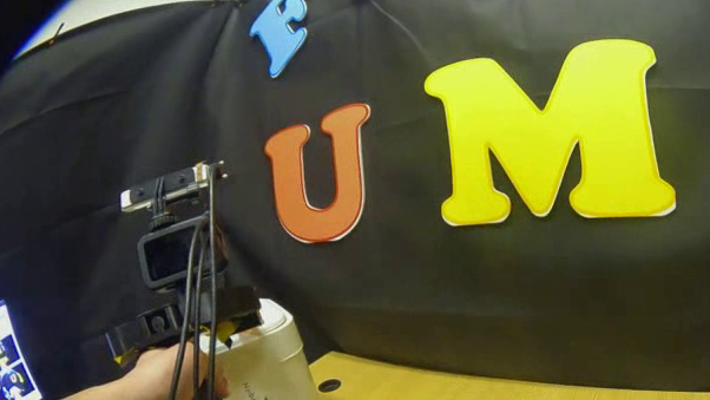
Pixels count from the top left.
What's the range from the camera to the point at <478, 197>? 566 mm.
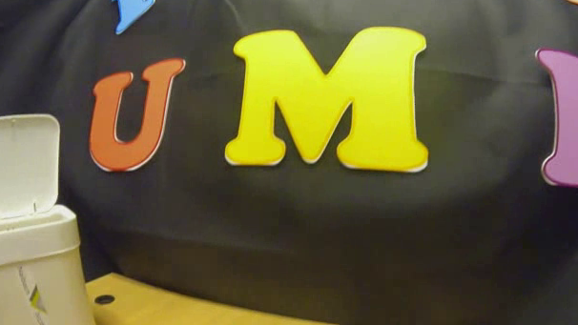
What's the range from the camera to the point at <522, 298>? 402 mm.
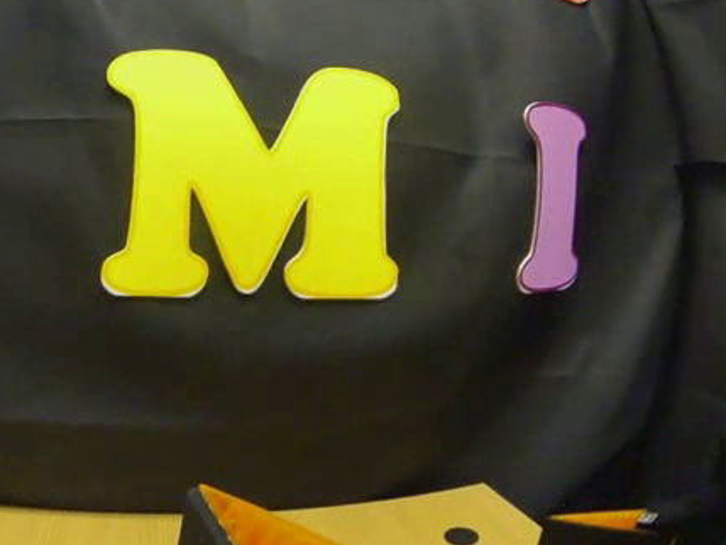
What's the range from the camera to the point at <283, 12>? 563 mm.
